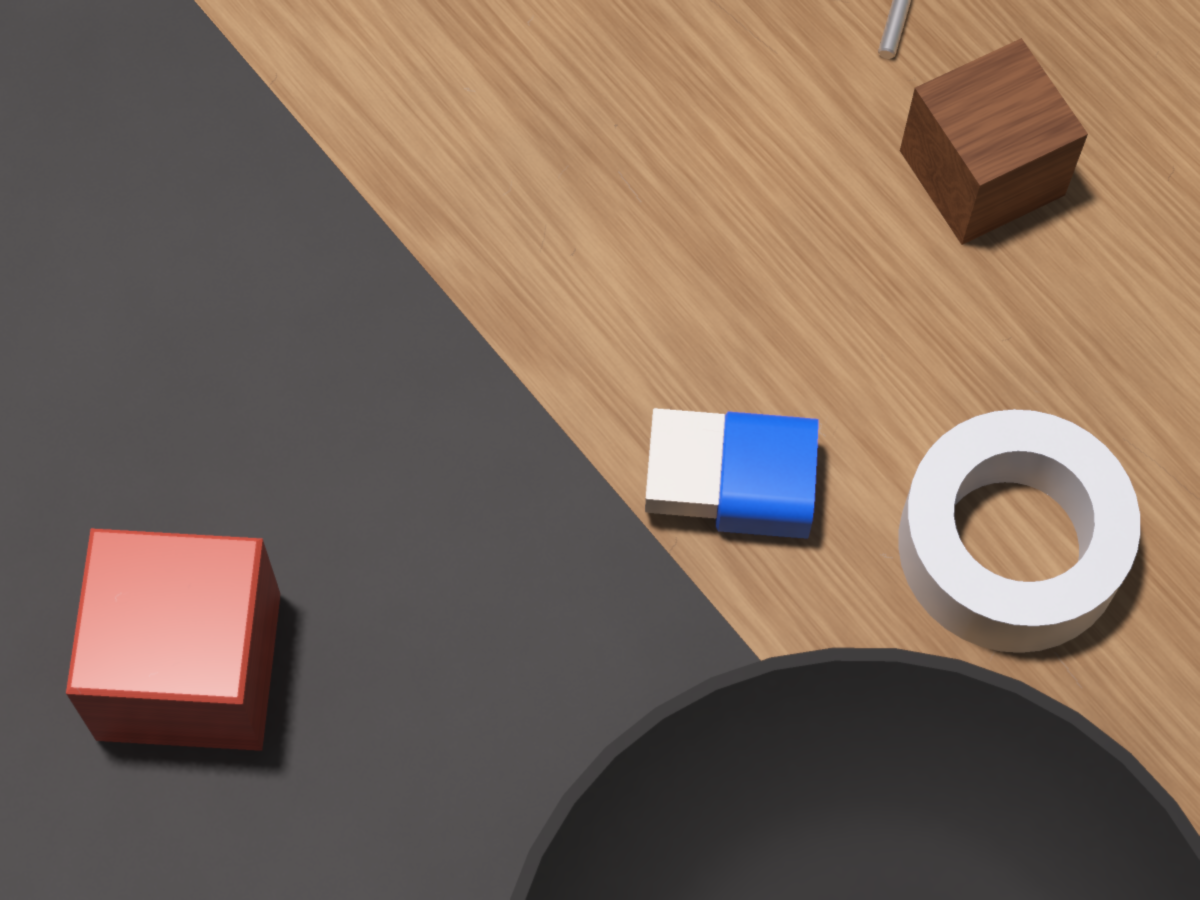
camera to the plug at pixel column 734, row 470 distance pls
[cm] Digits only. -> 56.3
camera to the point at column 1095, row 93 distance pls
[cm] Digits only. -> 62.3
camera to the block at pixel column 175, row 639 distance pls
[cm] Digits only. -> 52.4
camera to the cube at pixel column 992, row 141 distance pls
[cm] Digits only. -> 58.2
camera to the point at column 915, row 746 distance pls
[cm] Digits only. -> 54.0
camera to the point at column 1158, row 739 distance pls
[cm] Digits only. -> 55.7
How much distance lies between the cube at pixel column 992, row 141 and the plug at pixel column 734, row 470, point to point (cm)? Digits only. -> 10.1
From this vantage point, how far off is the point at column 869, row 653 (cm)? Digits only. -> 53.3
